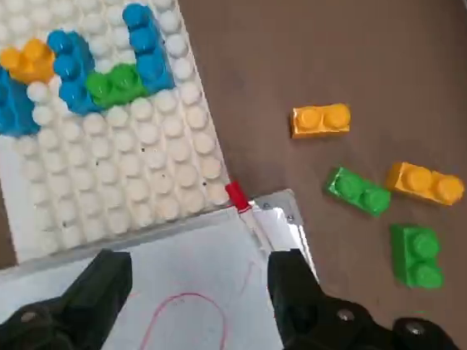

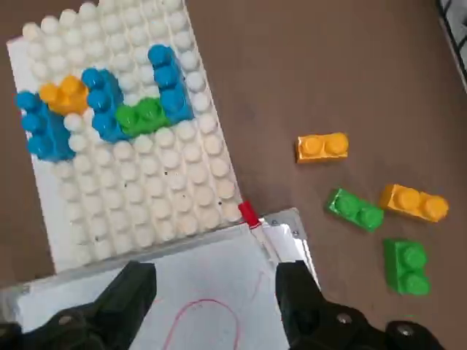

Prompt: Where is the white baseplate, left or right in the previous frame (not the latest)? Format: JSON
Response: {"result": "left"}

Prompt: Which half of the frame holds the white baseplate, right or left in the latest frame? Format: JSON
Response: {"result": "left"}

